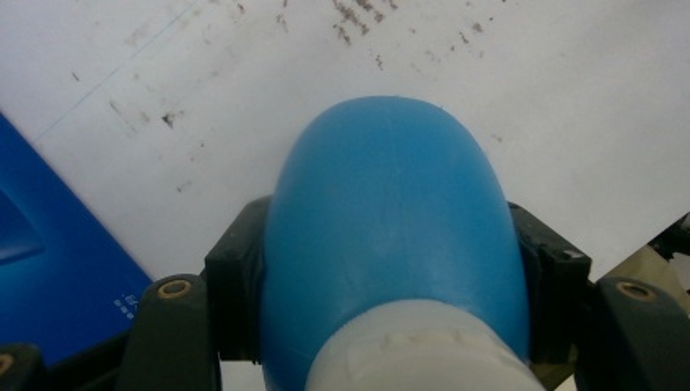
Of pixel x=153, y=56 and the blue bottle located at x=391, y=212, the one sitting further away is pixel x=153, y=56.
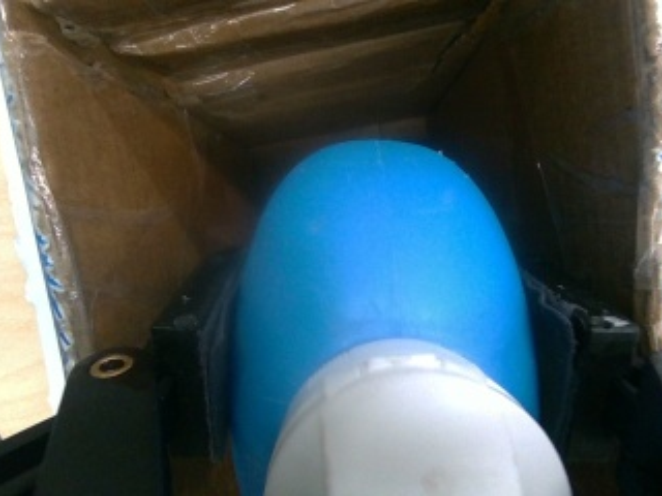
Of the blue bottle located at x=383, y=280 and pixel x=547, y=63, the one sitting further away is pixel x=547, y=63.
